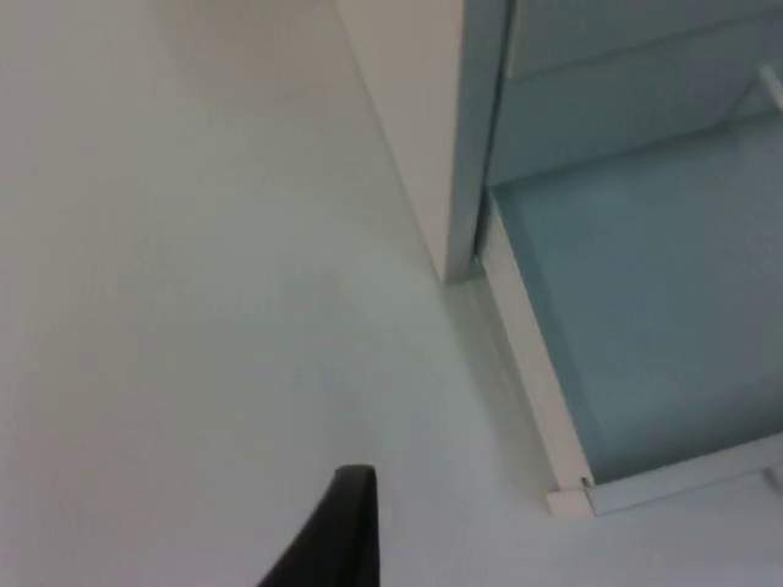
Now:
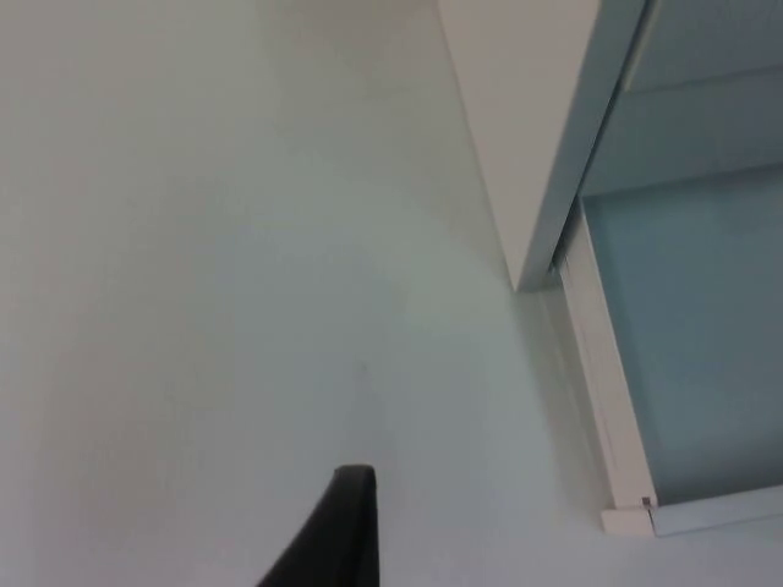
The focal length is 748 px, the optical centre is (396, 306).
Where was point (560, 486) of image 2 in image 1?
[501, 474]
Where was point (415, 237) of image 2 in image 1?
[338, 239]
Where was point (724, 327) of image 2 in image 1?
[649, 300]
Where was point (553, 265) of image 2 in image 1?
[475, 255]
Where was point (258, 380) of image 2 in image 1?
[189, 401]
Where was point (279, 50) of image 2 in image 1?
[185, 61]
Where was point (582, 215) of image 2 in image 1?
[494, 205]
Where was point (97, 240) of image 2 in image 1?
[11, 272]
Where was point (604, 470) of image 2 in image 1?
[543, 454]
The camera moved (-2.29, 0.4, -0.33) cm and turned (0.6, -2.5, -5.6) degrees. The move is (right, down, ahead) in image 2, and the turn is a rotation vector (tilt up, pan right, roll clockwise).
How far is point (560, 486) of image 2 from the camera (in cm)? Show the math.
Same point in image 1: (501, 474)
Lens distortion: small
Without the rotation = (501, 474) rotated by (-0.6, 2.5, 5.6) degrees = (517, 495)
Disparity in x = 517 - 560 = -43 px
Pixels from centre = 517 - 396 = 121 px
Depth = (focal length · move right - pixels from centre · move ahead) / disparity = (748 · (-2.29) - 121 · (-0.33)) / (-43) = (-1712.92 - (-39.93)) / (-43) = -1672.99 / (-43) = 38.9 cm
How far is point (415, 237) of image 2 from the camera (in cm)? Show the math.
Same point in image 1: (338, 239)
Lens distortion: small
Without the rotation = (338, 239) rotated by (-0.6, 2.5, 5.6) degrees = (377, 243)
Disparity in x = 377 - 415 = -38 px
Pixels from centre = 377 - 396 = -19 px
Depth = (focal length · move right - pixels from centre · move ahead) / disparity = (748 · (-2.29) - (-19) · (-0.33)) / (-38) = (-1712.92 - 6.27) / (-38) = -1719.19 / (-38) = 45.2 cm
